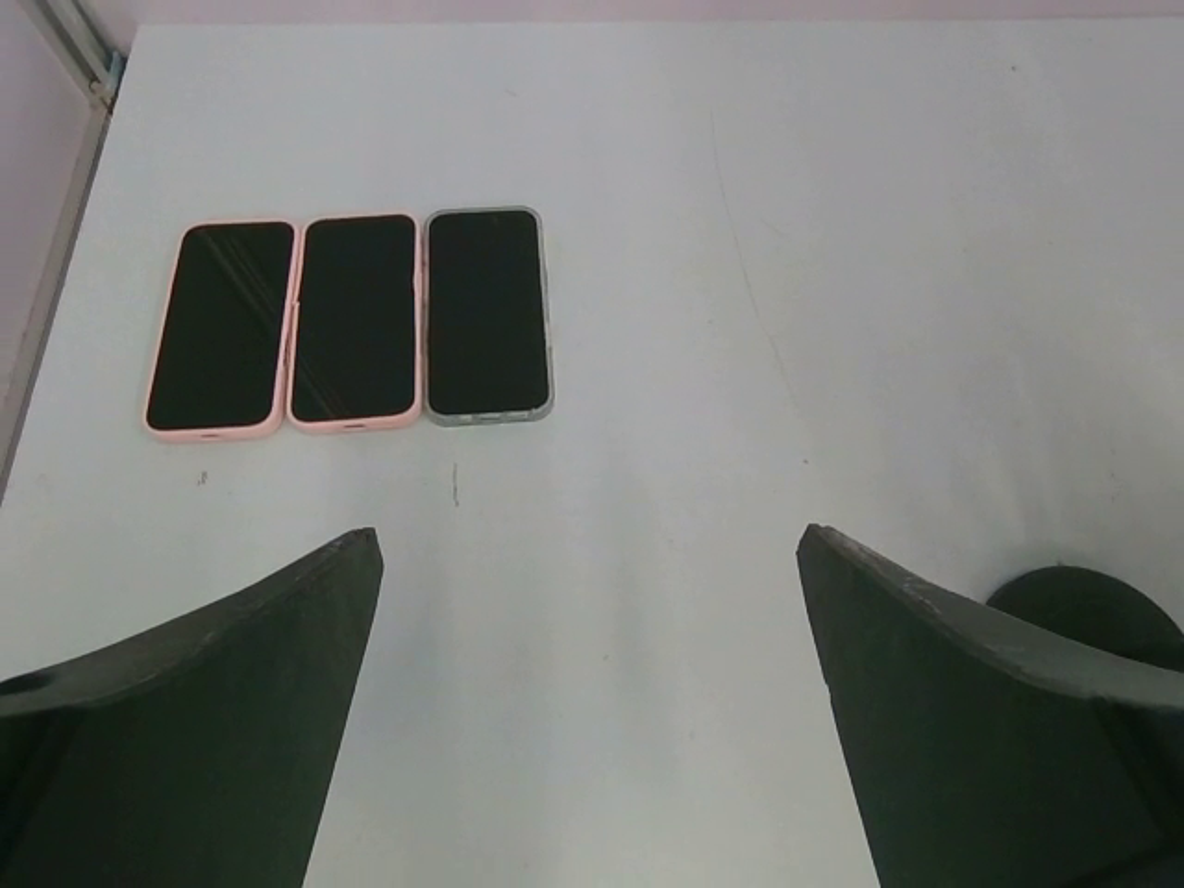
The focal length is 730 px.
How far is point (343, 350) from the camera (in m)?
0.42
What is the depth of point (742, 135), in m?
0.52
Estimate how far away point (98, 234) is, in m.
0.46
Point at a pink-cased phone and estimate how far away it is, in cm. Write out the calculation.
Position in the image: (367, 424)
Edge pixels: (291, 321), (422, 321)
Apparent span = 422 - 291 = 131 px
Actual span ≈ 7.8 cm
Depth = focal length * actual span / apparent span = 730 * 7.8 / 131 = 43.5 cm
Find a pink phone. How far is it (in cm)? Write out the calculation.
Position in the image: (215, 389)
Edge pixels: (164, 325), (287, 337)
Apparent span = sqrt((287 - 164)^2 + (337 - 325)^2) = 124 px
Actual span ≈ 7.5 cm
Depth = focal length * actual span / apparent span = 730 * 7.5 / 124 = 44.2 cm
